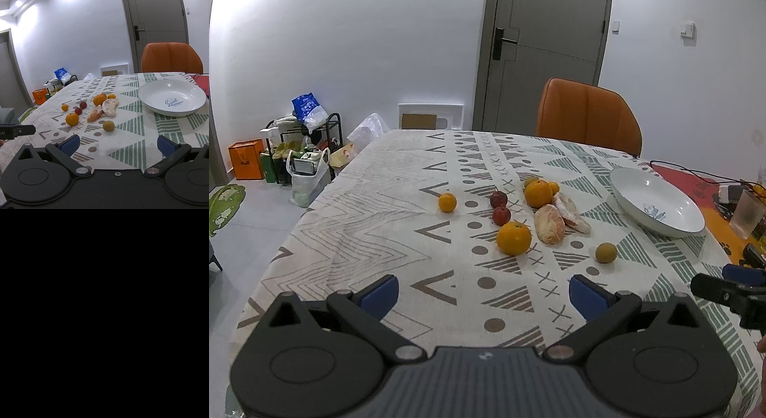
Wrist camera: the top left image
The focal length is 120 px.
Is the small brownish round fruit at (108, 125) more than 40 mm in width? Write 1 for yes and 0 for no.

0

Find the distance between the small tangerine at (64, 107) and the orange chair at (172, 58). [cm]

approx. 81.0 cm

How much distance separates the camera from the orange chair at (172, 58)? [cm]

approx. 80.0 cm

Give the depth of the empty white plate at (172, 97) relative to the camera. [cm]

approx. 36.7 cm

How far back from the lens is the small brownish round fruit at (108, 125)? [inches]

approx. 11.2 in

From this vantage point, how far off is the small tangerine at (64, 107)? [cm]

approx. 41.1 cm

